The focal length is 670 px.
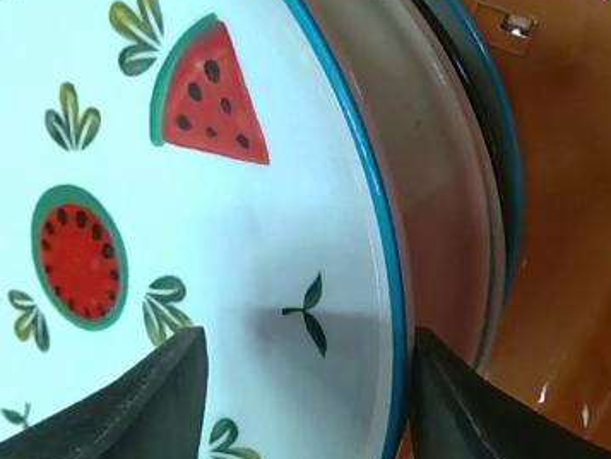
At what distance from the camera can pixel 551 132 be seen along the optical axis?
20.7 centimetres

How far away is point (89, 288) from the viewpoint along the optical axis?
19.3 cm

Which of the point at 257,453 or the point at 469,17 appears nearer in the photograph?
the point at 257,453

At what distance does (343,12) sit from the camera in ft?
0.475

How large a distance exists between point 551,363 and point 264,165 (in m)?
0.135

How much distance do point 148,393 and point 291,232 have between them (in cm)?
5.2

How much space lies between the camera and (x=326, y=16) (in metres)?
0.143

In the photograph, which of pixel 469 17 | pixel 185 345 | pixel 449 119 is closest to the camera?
pixel 185 345

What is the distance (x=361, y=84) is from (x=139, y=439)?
0.279 ft

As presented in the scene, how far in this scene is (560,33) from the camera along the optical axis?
20.0 centimetres

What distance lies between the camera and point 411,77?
0.491 ft

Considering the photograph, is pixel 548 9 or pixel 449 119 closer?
pixel 449 119

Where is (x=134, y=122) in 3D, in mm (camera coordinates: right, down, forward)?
(-42, -26, 167)

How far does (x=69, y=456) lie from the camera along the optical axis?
3.12 inches

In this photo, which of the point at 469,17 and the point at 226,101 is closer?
the point at 226,101

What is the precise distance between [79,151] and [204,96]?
49 millimetres

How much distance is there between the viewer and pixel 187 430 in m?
0.126

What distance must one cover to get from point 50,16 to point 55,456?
124mm

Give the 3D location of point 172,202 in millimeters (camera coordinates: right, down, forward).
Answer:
(-33, -6, 167)

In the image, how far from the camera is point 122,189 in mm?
176

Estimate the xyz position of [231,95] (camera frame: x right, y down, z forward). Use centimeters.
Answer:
(-1.6, -2.9, 14.6)

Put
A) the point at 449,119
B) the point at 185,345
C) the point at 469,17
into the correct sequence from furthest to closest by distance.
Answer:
the point at 469,17 > the point at 449,119 > the point at 185,345
